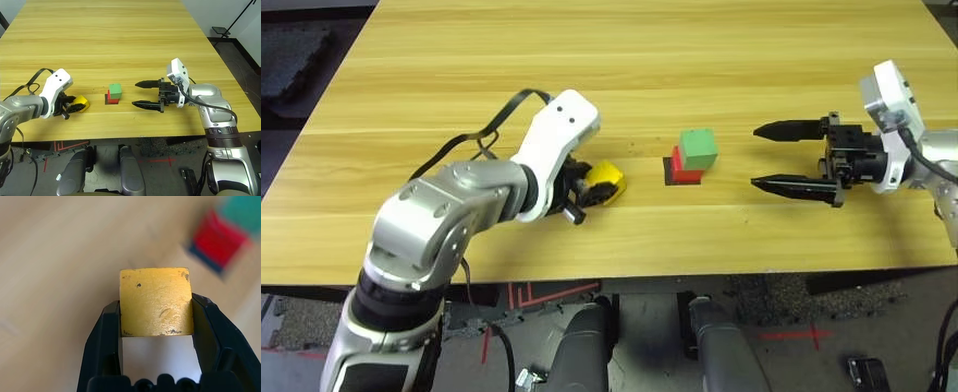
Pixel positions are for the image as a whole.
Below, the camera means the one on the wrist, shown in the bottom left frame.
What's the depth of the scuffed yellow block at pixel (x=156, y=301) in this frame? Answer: 0.115 meters
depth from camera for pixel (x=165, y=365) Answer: 0.175 meters
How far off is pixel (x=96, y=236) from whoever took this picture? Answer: 0.211 meters
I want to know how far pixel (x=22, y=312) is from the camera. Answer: 0.184 meters
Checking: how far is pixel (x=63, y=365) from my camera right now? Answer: 0.172 meters
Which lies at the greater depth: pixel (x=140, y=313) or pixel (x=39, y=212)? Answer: Pixel (x=39, y=212)
